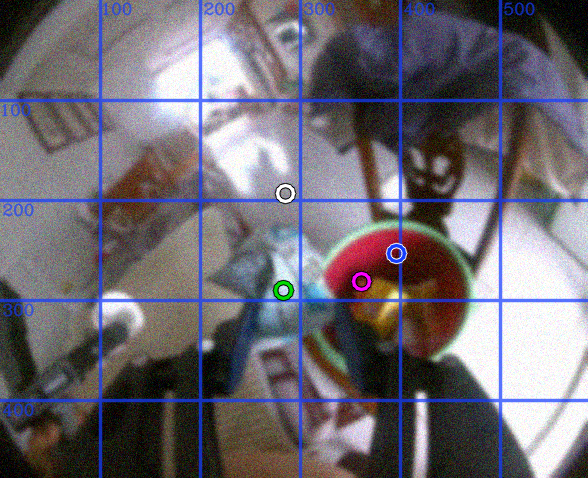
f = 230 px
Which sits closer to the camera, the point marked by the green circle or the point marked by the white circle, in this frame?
point marked by the green circle
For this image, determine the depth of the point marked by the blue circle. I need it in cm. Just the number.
38.1
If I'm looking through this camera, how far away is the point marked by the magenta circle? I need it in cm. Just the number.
39.8
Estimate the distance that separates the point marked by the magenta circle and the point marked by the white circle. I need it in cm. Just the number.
153.7
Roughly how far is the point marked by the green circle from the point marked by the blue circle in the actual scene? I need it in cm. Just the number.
33.5
